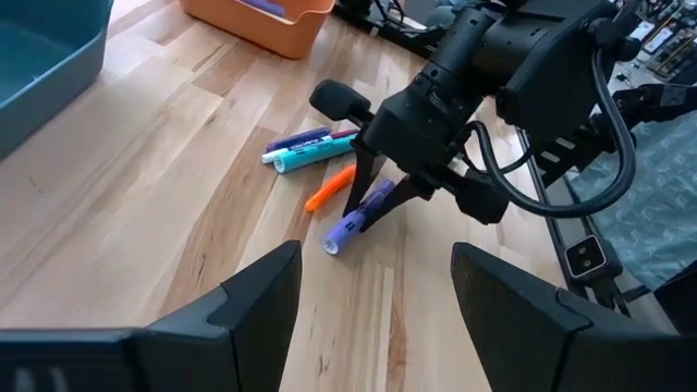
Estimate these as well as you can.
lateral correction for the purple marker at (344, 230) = 1.6 centimetres to the left
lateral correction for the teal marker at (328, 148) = 3.5 centimetres to the left
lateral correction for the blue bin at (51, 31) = 29.2 centimetres to the left
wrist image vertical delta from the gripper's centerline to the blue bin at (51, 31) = 9.2 centimetres up
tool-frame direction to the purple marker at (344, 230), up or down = down
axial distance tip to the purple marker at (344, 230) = 19.5 centimetres
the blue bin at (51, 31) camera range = 32.9 centimetres
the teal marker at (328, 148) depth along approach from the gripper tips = 28.1 centimetres
